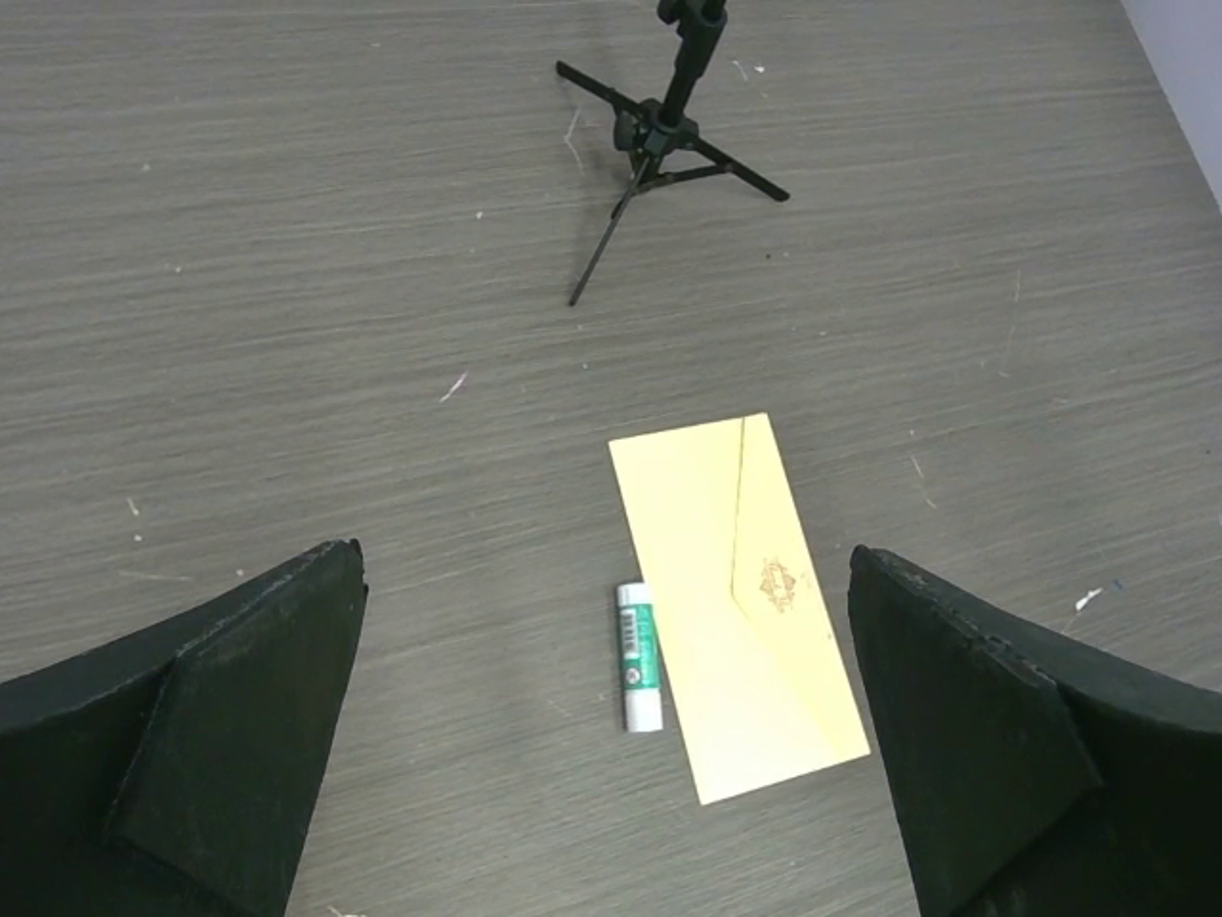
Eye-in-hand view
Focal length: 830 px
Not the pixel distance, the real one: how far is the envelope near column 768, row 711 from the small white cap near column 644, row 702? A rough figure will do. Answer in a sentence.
I get 8 centimetres.
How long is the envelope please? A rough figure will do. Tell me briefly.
Somewhere around 22 centimetres.
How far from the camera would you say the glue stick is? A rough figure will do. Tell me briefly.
47 centimetres.
